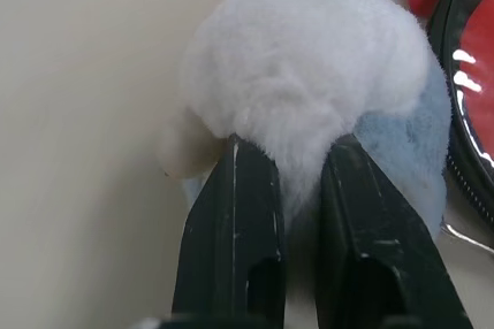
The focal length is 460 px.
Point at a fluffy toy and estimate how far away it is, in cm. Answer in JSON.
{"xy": [318, 79], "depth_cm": 8.5}
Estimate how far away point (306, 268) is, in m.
0.08
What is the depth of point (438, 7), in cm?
20.3
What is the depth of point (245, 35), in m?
0.09
